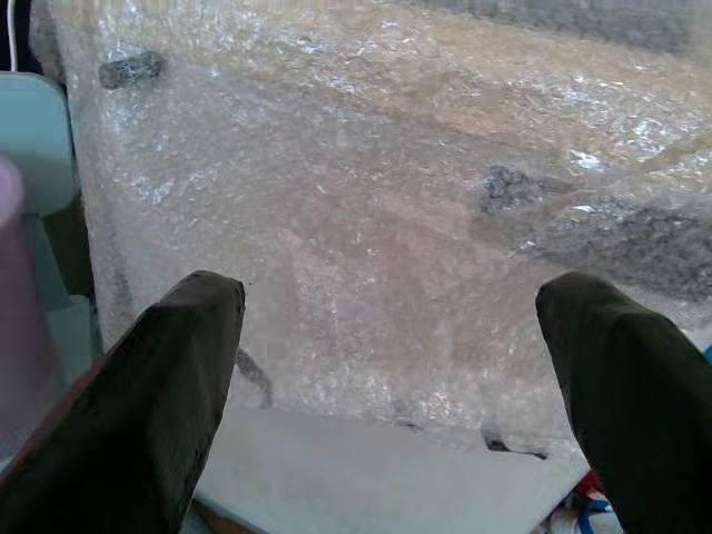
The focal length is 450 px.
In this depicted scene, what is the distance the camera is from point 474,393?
0.305 metres

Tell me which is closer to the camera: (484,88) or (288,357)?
(484,88)

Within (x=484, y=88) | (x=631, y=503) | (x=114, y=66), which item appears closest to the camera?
(x=631, y=503)

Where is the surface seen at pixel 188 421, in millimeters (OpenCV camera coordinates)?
(-27, 25, 71)

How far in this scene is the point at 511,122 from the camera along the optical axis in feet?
0.763

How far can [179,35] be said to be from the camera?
0.280 meters

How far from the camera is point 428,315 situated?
0.294 m

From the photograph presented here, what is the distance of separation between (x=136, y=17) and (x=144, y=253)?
0.187 metres

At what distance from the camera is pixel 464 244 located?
0.268m

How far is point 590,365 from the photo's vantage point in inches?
3.16

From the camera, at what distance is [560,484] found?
0.387m

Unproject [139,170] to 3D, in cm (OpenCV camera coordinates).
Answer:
(-16.7, -7.1, 34.5)

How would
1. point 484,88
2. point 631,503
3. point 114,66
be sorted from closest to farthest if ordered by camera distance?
point 631,503 < point 484,88 < point 114,66

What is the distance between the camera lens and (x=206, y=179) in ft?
1.055

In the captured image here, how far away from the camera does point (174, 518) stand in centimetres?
6.9

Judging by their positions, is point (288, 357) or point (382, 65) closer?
point (382, 65)

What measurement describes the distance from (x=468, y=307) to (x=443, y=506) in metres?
0.321

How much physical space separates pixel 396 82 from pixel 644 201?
14.3cm

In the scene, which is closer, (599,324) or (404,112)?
(599,324)

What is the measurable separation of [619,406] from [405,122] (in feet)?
0.671

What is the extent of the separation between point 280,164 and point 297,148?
0.67 inches

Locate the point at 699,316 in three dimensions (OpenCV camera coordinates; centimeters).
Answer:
(19.0, 3.0, 24.9)

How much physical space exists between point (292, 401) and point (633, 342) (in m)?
0.338
